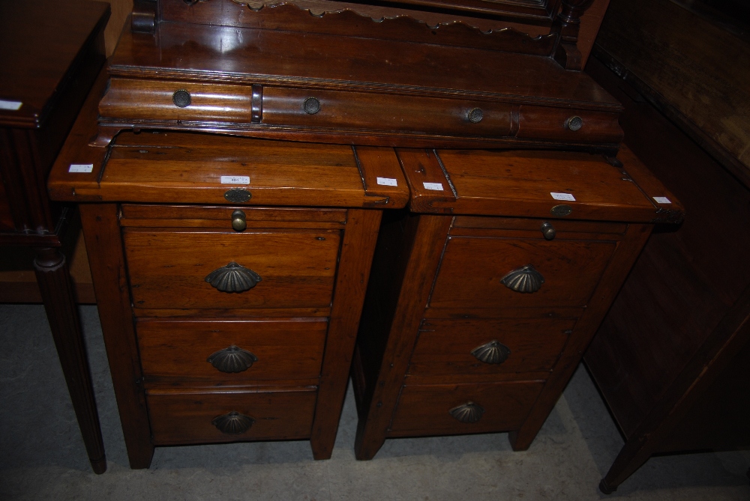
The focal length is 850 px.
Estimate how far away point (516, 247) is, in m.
1.65
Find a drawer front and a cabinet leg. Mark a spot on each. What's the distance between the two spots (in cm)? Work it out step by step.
Drawer front: pixel (386, 112), depth ~ 160.0 cm
Cabinet leg: pixel (70, 348), depth ~ 166.9 cm
Offset in the image plane ~ 76.6 cm
Depth offset = 166.9 - 160.0 = 6.9 cm
Total distance = sqrt(offset in the image plane**2 + depth offset**2) = sqrt(76.6**2 + 6.9**2) = 76.9 cm
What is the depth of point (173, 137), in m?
1.57
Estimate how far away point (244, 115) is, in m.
1.54
